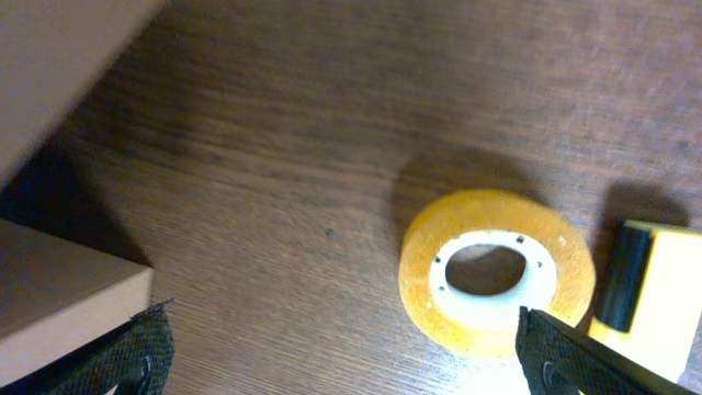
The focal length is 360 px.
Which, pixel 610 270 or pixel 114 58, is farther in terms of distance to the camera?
pixel 114 58

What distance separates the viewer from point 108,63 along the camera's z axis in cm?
14.4

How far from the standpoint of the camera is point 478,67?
0.387ft

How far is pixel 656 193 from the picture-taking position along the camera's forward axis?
0.114 metres

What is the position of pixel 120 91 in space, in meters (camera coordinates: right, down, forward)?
(-0.094, -0.043, 0.145)

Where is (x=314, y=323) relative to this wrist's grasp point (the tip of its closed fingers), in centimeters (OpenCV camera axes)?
(-1.4, 1.7, 5.1)

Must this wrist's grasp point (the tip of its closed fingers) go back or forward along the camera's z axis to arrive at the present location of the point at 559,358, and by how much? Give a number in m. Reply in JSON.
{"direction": "back", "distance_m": 0.018}

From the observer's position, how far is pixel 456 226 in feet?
0.371

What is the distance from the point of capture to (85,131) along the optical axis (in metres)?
0.151

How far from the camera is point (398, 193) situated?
0.427 ft

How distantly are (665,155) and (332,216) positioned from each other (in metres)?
0.111

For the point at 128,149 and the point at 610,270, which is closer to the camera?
the point at 610,270

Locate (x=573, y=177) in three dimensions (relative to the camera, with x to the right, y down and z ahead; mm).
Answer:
(75, -6, 118)

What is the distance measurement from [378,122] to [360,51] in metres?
0.026

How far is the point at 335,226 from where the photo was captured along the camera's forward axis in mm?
137

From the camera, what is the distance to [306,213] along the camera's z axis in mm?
138

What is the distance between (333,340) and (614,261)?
10.5 cm

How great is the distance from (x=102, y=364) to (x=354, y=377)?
0.335 feet

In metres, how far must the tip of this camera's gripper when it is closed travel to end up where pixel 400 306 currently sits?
0.048

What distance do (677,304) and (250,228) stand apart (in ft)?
0.469

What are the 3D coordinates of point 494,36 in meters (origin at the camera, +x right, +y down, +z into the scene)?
(0.048, -0.052, 0.116)

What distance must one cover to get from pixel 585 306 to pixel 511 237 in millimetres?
31

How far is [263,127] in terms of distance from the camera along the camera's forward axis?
0.445 ft

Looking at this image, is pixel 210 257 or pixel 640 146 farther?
pixel 210 257

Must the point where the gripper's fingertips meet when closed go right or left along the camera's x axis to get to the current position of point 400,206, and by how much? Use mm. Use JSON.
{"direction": "right", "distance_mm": 20}
